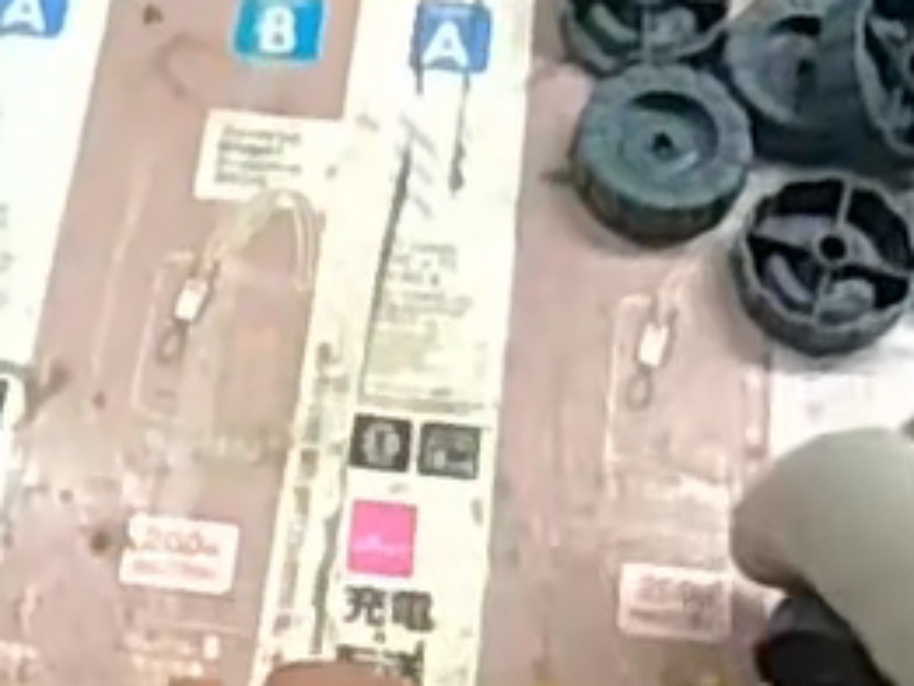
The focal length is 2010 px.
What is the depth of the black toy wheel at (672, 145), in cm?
44.3
